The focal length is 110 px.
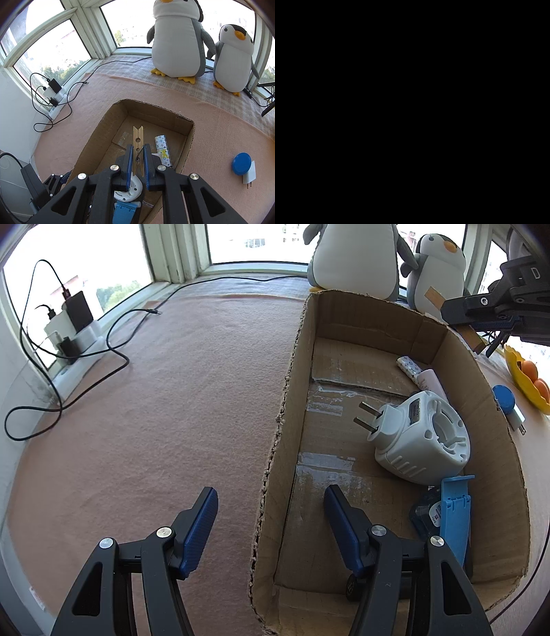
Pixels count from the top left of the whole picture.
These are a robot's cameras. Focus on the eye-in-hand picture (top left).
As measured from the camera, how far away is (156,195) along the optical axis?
6.46 inches

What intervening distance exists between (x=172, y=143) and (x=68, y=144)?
30.4 centimetres

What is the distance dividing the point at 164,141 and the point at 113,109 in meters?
0.127

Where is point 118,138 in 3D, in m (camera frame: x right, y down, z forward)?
(-0.044, 0.042, 0.241)

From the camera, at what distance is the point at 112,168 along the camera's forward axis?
0.249 feet

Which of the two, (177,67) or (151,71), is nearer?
(177,67)

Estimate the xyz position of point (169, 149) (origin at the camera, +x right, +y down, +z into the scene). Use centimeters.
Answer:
(6.4, 5.9, 20.3)

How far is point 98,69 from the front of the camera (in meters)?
0.457

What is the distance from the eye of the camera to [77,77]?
0.454 metres

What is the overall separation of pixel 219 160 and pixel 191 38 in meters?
0.292

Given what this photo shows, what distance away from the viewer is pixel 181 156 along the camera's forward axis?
0.180 metres

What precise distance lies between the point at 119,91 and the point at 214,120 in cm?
28.8

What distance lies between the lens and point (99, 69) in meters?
0.454

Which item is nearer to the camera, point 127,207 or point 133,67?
point 127,207

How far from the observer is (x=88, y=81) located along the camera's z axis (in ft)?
1.390

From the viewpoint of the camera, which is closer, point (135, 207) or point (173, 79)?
point (135, 207)

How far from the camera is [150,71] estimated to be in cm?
33.8
